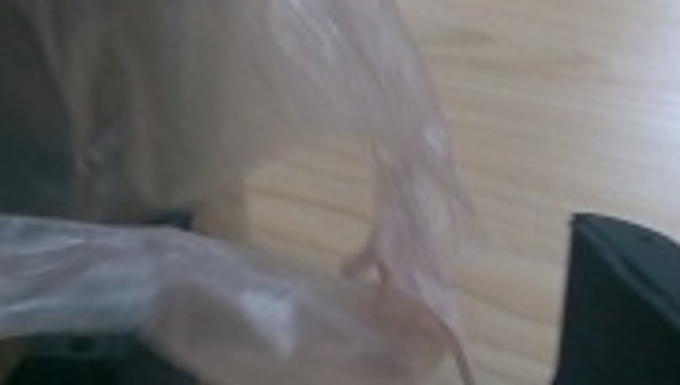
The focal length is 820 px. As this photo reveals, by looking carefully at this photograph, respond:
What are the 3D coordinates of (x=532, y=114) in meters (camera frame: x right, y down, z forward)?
(0.061, -0.025, 0.263)

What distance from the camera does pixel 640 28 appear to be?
0.961 feet

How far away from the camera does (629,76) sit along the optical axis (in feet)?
0.901

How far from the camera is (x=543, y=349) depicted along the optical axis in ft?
0.661

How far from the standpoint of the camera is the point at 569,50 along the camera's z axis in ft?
0.936

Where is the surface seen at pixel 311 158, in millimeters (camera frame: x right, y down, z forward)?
(-9, -10, 252)

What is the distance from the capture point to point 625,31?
29.2 cm

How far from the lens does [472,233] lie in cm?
22.8

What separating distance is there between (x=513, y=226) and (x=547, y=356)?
0.044 m

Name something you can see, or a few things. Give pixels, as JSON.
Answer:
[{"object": "bag", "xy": [270, 319]}]

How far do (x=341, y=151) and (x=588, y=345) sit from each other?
166mm

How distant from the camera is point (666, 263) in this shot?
0.287ft

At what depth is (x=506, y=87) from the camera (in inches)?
10.73
